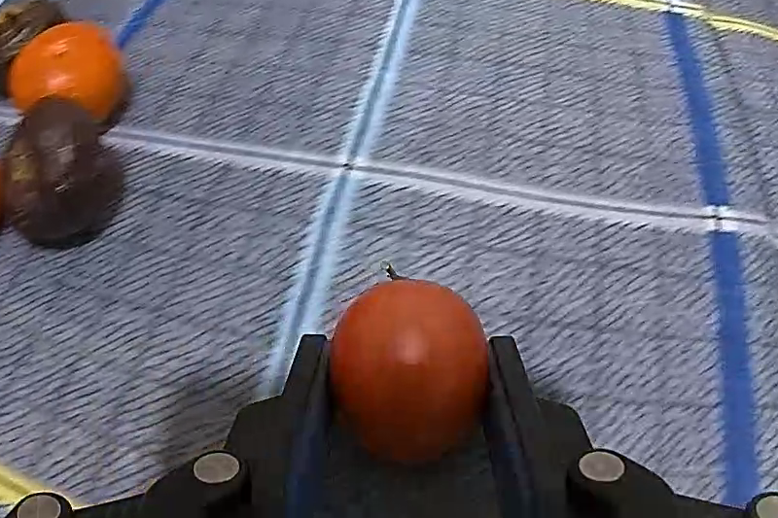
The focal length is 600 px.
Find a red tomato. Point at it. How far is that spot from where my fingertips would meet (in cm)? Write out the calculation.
Where the fingertips would meet: pixel (409, 365), depth ~ 12.9 cm
Red tomato: pixel (407, 367), depth ~ 9.8 cm
Ahead = object depth - fingertip depth = 9.8 - 12.9 = -3.1 cm
Right of the fingertips ~ 0.0 cm
Down from the fingertips ~ -0.8 cm
Total distance = sqrt(ahead**2 + right**2 + down**2) = sqrt((-3.1)**2 + 0.0**2 + (-0.8)**2) = 3.2 cm
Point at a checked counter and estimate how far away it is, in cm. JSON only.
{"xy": [605, 124], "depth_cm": 17.5}
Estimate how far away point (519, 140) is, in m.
0.171
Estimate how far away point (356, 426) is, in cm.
10.4
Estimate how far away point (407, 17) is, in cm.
20.9
